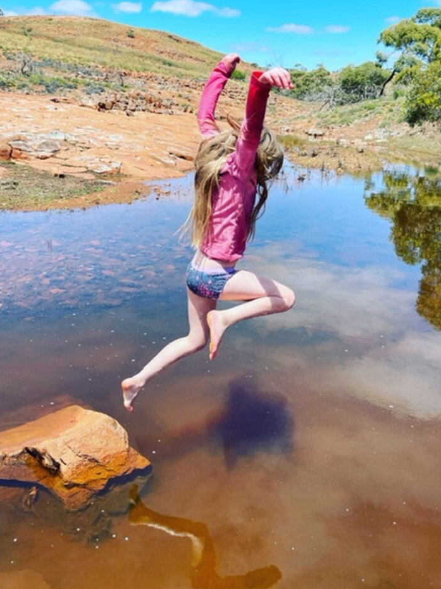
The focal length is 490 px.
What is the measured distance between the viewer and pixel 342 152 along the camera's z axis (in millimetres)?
21707

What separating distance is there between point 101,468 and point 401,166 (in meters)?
17.6

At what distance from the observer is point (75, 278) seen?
18.4 feet

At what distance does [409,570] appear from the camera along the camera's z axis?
226 cm

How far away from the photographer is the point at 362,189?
42.1 feet

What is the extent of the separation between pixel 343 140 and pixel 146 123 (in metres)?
13.9

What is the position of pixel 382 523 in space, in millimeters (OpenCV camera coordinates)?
(826, 1167, 2521)

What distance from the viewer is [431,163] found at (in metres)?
19.8

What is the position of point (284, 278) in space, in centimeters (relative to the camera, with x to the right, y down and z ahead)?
(76, -19, 588)

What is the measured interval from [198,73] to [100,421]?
64.2 m

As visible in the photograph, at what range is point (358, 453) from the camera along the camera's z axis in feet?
9.95

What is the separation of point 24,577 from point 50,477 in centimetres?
61

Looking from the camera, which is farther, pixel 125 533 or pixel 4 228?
pixel 4 228

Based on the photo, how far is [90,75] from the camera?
1455 inches

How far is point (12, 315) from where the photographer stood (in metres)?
4.63

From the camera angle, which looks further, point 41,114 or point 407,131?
point 407,131

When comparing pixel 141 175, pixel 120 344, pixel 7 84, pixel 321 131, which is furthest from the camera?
pixel 321 131

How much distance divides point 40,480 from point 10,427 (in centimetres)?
56

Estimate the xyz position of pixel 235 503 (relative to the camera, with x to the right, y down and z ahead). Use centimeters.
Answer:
(8, 111, 262)

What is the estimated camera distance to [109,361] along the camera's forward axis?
397cm

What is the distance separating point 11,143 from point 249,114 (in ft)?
41.1

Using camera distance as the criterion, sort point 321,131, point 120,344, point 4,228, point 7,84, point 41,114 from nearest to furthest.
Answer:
1. point 120,344
2. point 4,228
3. point 41,114
4. point 7,84
5. point 321,131

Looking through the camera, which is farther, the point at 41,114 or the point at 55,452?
the point at 41,114
